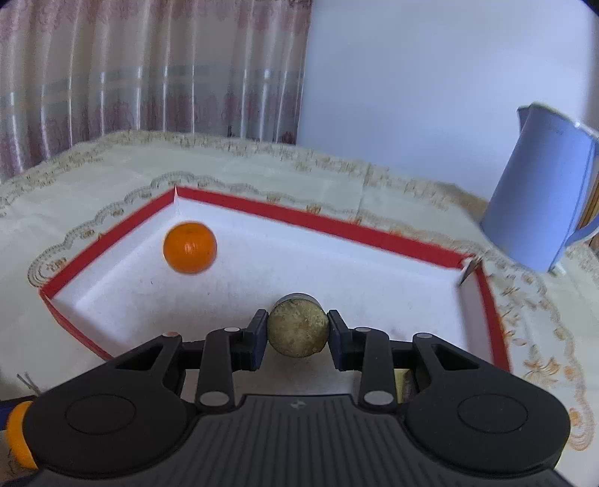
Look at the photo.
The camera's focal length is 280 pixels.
(1) What's the depth of the spot at pixel (73, 292) in this frame? In centimetres, please.
Solution: 16.6 cm
(2) Quick one: depth of the spot at pixel (212, 144)? In centimetres, please.
Solution: 52.7 cm
(3) How much is the distance from the spot at pixel (342, 249) to the spot at pixel (405, 20)? In centimetres, please.
Solution: 102.8 cm
(4) quick check: the spot at pixel (310, 391) or the spot at pixel (396, 87) closer to cam?
Solution: The spot at pixel (310, 391)
